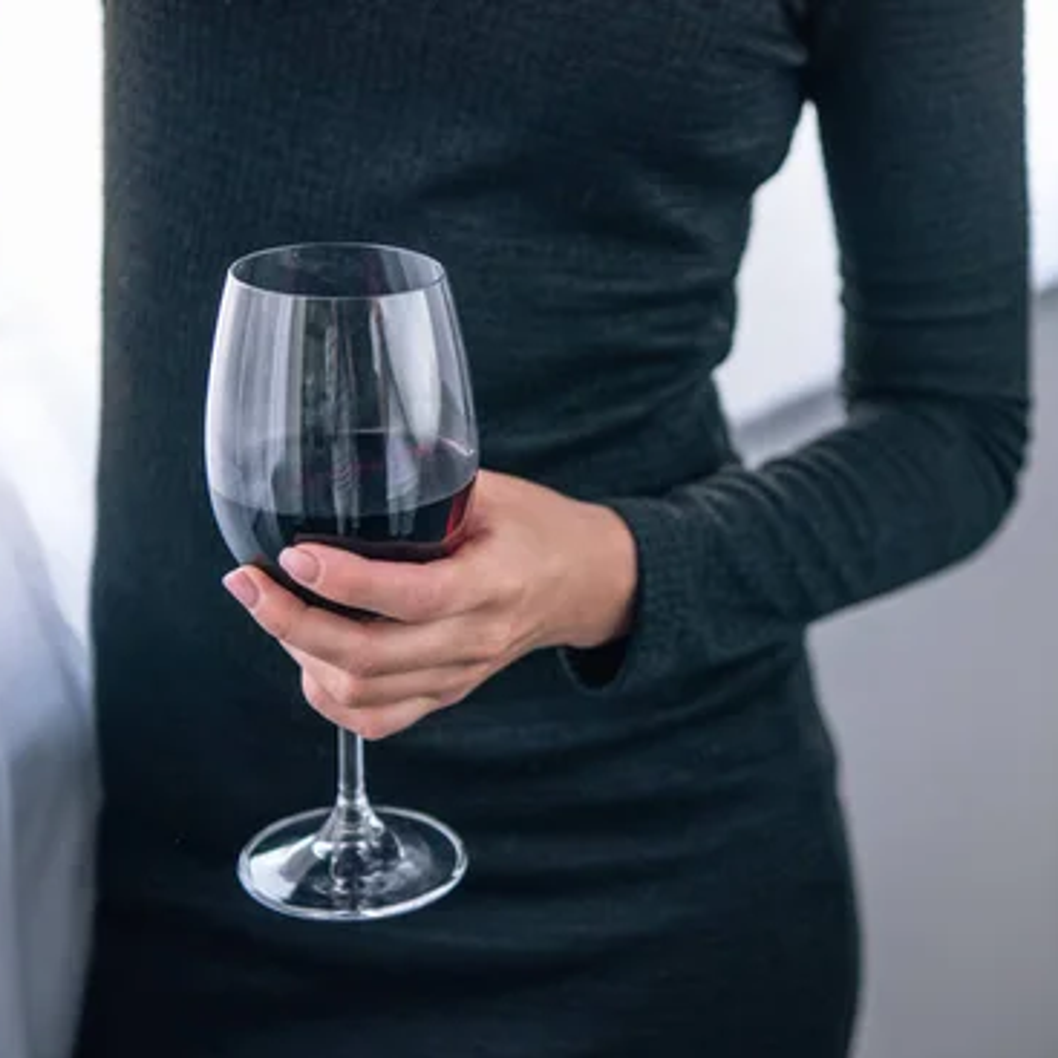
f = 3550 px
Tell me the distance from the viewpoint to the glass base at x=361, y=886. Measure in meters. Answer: Roughly 1.203 m.
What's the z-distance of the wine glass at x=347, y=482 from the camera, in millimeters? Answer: Around 1077 mm.
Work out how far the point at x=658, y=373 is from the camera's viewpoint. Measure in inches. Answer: 51.9 in or so.
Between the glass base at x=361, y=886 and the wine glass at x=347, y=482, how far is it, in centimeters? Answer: Roughly 18.4 cm in a straight line.
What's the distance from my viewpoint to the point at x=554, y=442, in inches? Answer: 50.7 in.
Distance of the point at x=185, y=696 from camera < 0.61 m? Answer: No
